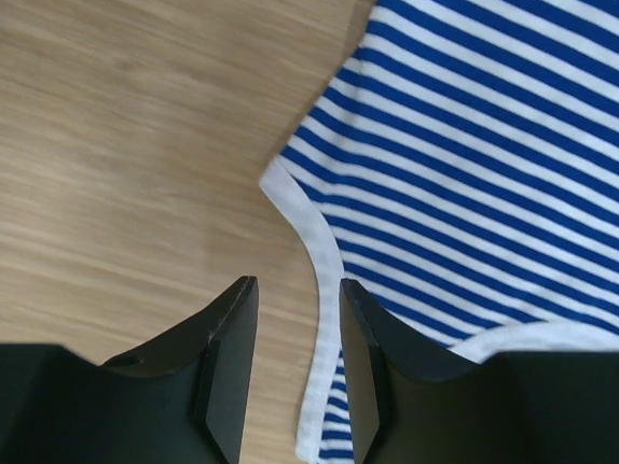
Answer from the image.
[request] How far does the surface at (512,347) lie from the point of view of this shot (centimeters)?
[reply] 20 centimeters from the camera.
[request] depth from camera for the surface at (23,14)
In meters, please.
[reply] It's roughly 0.15 meters from the lens.
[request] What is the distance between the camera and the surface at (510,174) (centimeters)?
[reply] About 18 centimeters from the camera.
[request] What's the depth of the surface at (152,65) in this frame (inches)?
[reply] Roughly 6 inches from the viewpoint.
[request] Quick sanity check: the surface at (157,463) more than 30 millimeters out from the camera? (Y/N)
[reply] Y
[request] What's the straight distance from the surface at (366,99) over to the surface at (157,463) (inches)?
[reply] It comes to 6 inches.
